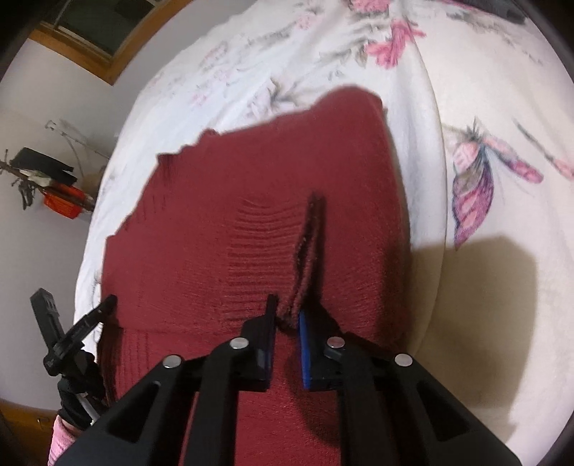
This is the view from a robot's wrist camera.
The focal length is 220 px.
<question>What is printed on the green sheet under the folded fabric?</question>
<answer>The sheet is white rather than green, and it has a pink and purple floral print.</answer>
<question>Please report the distance between the lens and the point @ (x=310, y=244). Tell me briefly.</question>
<answer>Looks like 11.4 centimetres.</answer>
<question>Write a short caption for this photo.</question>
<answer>Gripper pinching dark red fabric</answer>
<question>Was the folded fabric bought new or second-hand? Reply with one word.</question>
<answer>Unknown</answer>
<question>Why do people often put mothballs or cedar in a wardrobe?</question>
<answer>They help keep away moths, whose larvae can eat holes in clothes.</answer>
<question>How far is the surface at (x=231, y=173) away from the point @ (x=310, y=244)? Tell me briefly.</question>
<answer>About 11.8 centimetres apart.</answer>
